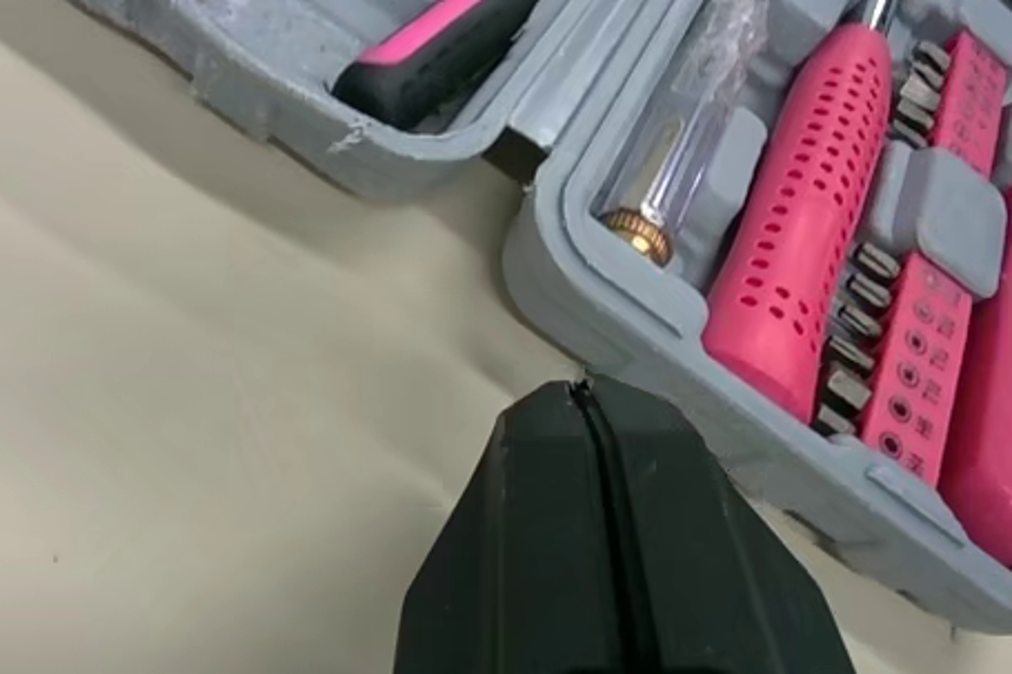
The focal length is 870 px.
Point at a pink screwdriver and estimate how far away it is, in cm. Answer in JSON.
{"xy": [772, 290], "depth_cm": 14.3}
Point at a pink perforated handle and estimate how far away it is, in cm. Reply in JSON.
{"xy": [1010, 461], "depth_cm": 14.8}
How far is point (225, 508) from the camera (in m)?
0.113
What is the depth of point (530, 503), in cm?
6.9
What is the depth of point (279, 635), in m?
0.110
